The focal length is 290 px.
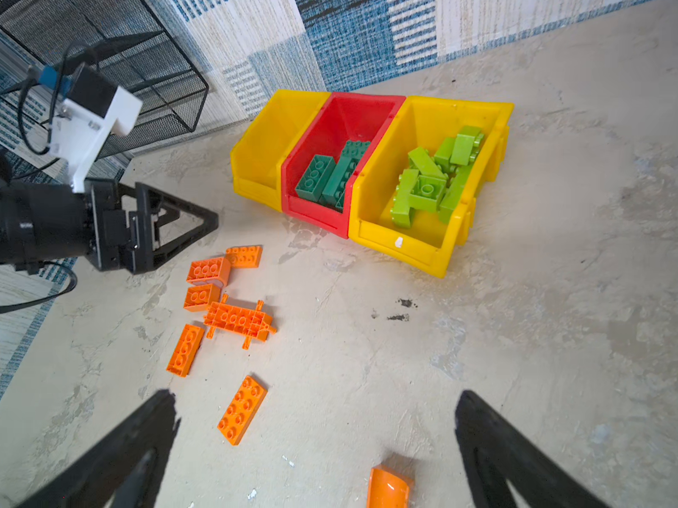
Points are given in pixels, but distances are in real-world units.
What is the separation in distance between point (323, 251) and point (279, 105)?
0.268m

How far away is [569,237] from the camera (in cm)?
31.3

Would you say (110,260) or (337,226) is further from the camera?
(337,226)

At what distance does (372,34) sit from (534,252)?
423mm

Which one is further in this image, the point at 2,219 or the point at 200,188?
the point at 200,188

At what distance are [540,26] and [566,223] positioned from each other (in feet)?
1.134

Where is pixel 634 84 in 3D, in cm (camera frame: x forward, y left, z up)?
(36.4, -34.5, 18.7)

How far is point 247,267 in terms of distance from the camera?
43.5 cm

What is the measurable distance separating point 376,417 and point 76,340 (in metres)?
0.564

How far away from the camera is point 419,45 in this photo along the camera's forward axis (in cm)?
50.5

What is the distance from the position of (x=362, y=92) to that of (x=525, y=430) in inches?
20.33

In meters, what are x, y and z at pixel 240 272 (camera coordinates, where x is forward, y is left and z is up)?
(0.436, 0.156, -0.027)

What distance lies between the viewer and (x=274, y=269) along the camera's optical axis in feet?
1.371

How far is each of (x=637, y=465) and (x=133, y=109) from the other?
0.472 metres

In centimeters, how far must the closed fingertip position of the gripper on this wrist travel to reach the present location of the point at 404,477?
23.0

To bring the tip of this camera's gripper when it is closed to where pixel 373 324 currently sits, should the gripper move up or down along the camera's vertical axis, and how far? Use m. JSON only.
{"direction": "down", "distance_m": 0.027}

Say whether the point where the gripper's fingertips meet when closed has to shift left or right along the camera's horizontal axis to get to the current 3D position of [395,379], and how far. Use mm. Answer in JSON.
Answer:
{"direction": "right", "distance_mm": 66}

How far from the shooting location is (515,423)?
26.0cm

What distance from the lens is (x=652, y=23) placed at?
39.4 centimetres

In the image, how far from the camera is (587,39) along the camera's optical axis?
0.416 m

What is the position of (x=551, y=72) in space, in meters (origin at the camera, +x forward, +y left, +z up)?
(0.411, -0.286, 0.231)

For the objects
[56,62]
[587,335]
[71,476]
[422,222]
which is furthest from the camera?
[56,62]

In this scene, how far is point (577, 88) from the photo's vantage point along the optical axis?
0.387 metres

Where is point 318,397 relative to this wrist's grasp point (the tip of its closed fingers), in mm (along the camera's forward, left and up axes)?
(224, 15, -100)

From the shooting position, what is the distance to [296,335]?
36.0 cm

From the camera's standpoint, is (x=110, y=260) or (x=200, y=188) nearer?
(x=110, y=260)

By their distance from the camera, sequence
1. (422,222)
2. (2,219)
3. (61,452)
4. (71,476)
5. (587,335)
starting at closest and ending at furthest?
(71,476)
(2,219)
(587,335)
(422,222)
(61,452)
